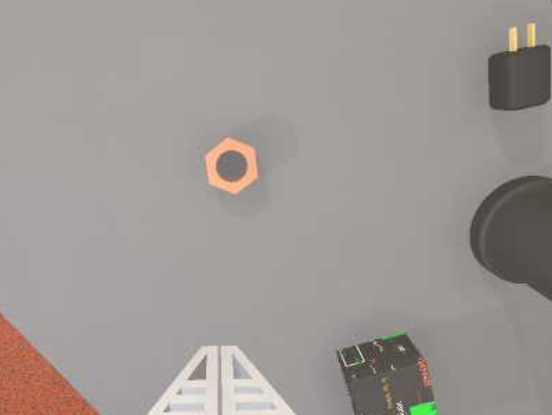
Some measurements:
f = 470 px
The distance between the camera and the nut located at <237, 180> comes out to 37.4 cm.
A straight line from the nut located at <237, 180> to the plug located at <520, 74> would be 21.2 cm long.
The camera sees the plug located at <520, 74> at a depth of 35.9 cm.
The camera sees the box located at <392, 401> at a depth of 39.9 cm.
Measured from the camera, pixel <180, 274> is 40.6 cm away.
The range from the camera to pixel <123, 223> is 39.0 cm.
The camera sees pixel <58, 191> at a depth of 37.8 cm.
A string stretched from the box located at <392, 401> to pixel <472, 252> would measure 14.7 cm.
